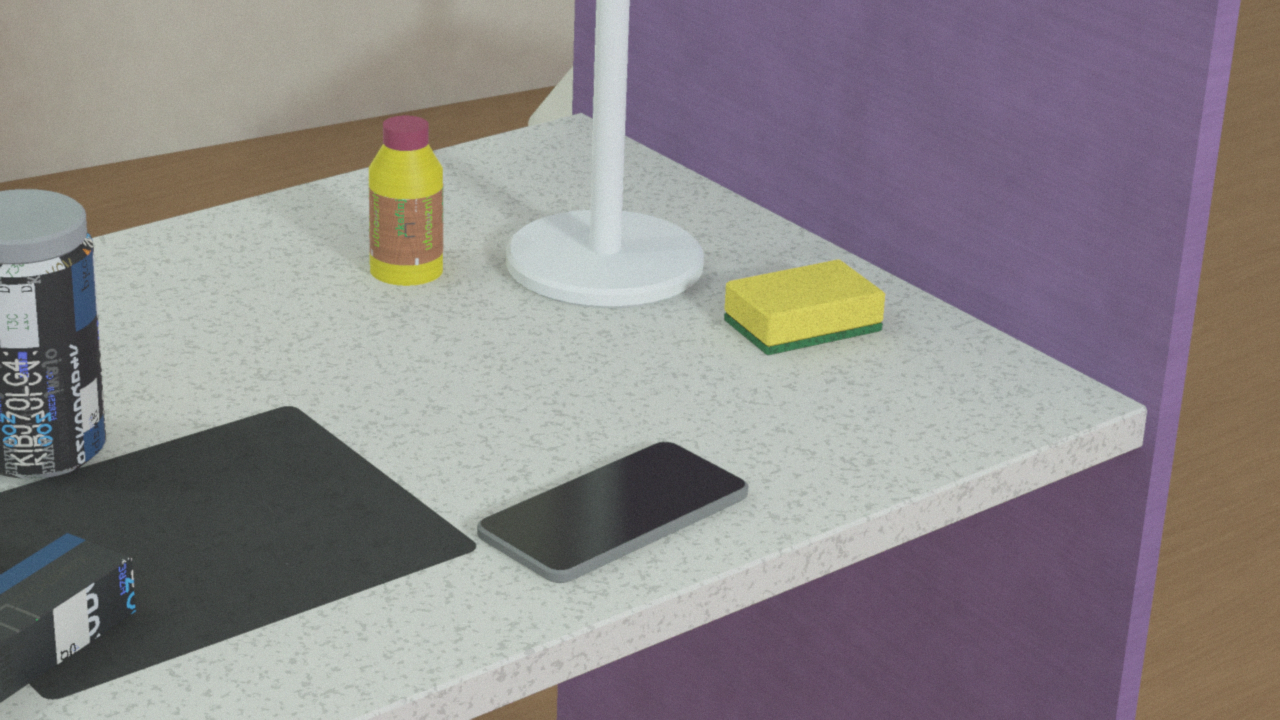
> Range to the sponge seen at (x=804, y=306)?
Around 1.68 metres.
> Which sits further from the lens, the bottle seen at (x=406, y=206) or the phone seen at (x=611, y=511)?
The bottle lies farther out.
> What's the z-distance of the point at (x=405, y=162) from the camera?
It's 1.72 metres away.
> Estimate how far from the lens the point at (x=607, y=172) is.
Estimated at 1.75 metres.
